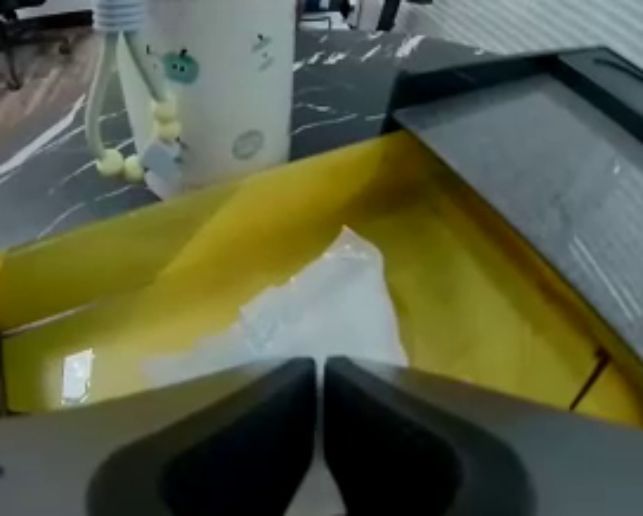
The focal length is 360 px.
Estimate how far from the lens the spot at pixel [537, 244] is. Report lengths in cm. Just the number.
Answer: 11.7
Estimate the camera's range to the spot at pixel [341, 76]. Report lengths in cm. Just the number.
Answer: 27.2
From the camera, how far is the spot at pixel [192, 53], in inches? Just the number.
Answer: 4.0
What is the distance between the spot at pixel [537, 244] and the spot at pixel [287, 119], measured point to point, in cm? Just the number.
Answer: 11.7
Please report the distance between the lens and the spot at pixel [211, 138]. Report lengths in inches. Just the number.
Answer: 5.1
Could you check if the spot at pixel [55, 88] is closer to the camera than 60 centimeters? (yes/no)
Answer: no
